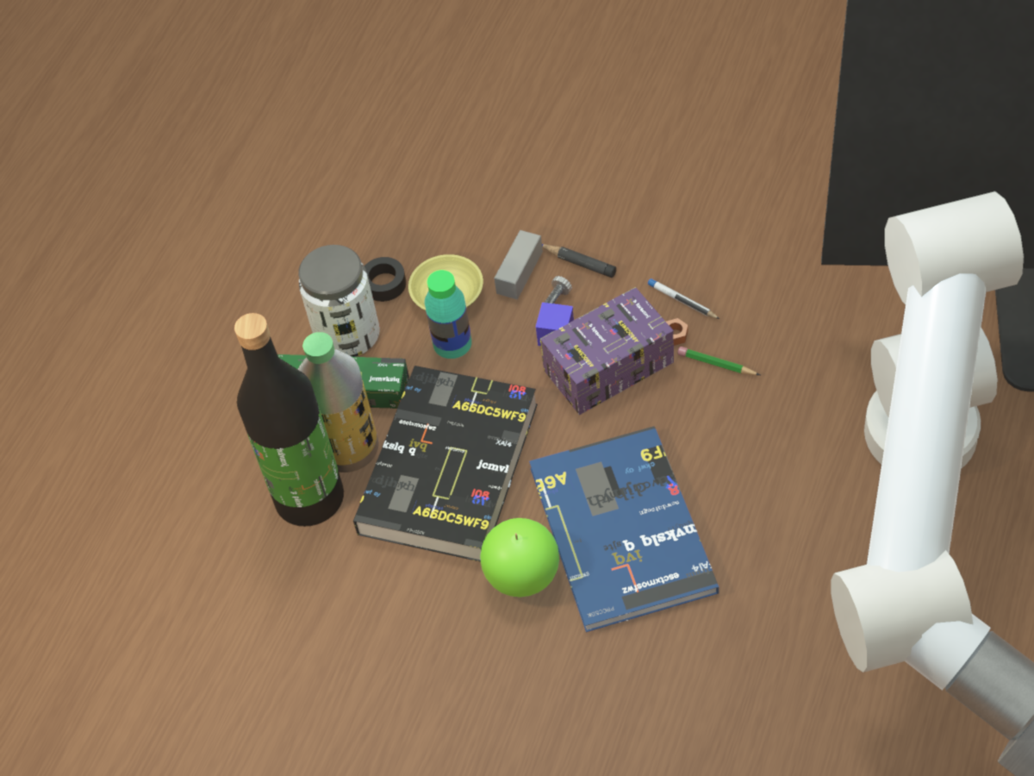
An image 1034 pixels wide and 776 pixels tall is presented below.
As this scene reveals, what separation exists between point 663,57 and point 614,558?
737 mm

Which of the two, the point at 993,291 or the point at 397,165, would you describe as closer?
the point at 993,291

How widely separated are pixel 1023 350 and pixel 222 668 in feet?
3.001

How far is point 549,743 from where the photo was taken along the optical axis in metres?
1.644

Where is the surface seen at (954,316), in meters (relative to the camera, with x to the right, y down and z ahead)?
(0.391, -0.064, 1.528)

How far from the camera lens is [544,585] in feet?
5.596

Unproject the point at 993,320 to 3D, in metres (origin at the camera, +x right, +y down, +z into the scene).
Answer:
(0.528, -0.075, 1.890)

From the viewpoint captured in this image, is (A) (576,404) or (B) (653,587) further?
(A) (576,404)

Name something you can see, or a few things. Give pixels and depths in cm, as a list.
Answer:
- book (446, 463): 180.4 cm

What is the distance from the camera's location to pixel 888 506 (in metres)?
1.508

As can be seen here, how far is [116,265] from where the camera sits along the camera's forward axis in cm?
204.1

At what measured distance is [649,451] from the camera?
1.810 m

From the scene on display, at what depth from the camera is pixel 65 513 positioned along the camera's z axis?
72.54 inches

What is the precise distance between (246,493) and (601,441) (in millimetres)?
386

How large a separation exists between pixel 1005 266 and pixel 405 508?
0.648 metres

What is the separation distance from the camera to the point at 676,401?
186.2 centimetres

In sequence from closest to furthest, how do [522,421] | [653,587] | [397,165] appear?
[653,587], [522,421], [397,165]

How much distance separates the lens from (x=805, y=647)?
1.681 metres
